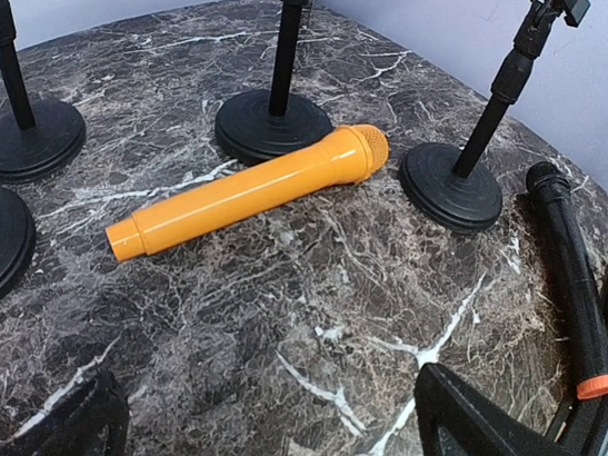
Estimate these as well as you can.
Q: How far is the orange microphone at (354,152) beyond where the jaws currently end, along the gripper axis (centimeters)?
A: Still 21.7 cm.
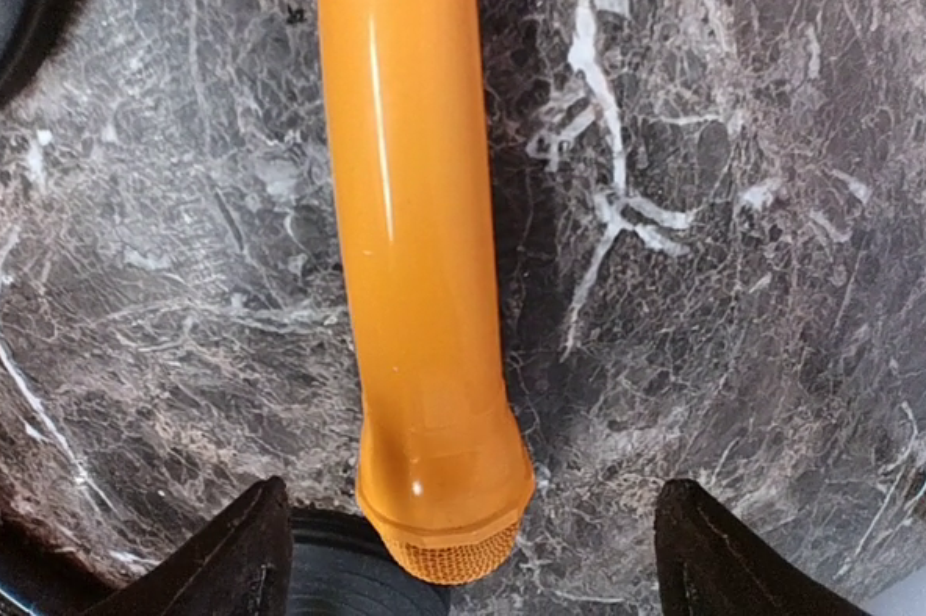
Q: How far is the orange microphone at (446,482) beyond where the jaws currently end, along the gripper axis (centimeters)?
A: Still 2.1 cm.
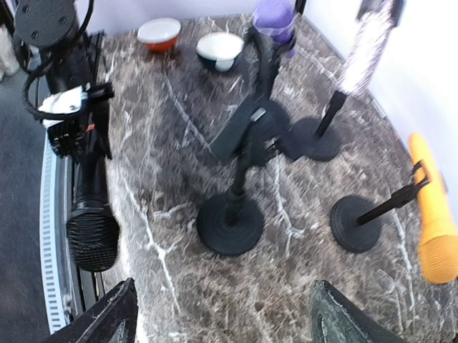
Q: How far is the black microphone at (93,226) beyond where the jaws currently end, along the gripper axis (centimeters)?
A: Still 7.7 cm.
